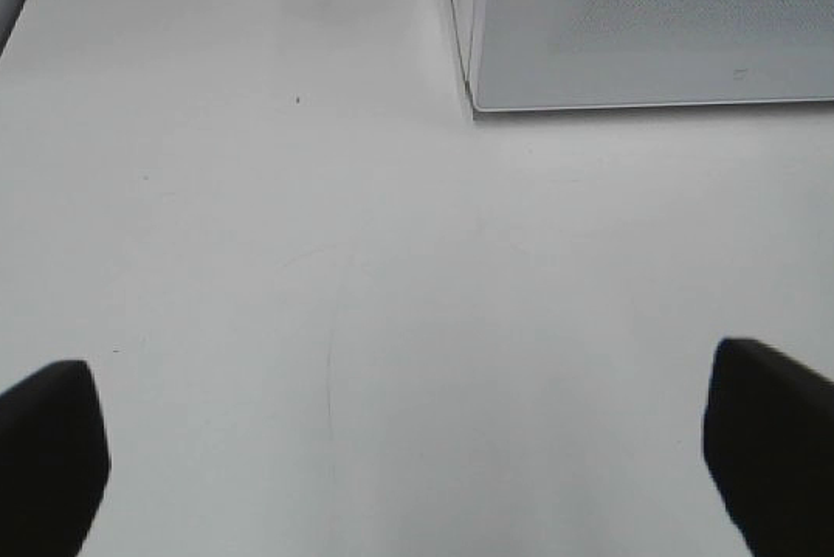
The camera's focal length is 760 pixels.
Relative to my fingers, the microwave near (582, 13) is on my right.
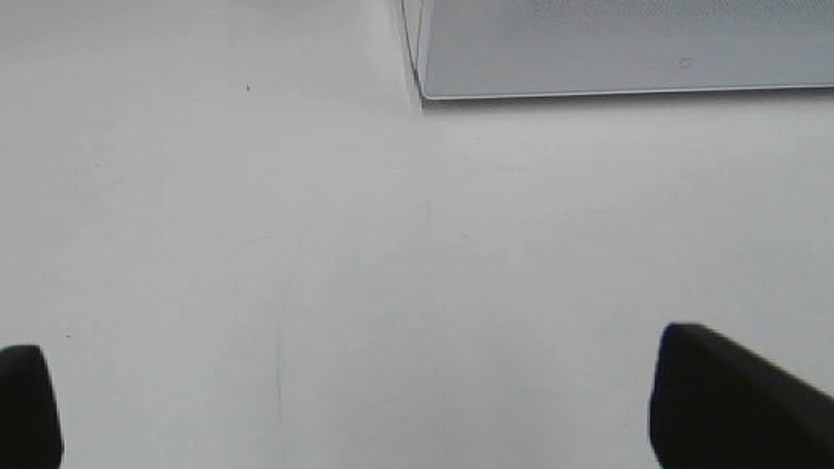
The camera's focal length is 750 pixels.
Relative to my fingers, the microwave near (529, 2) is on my right.
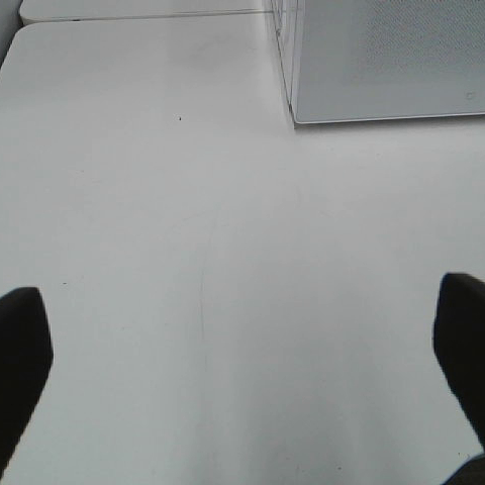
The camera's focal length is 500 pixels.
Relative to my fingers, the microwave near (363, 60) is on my right.
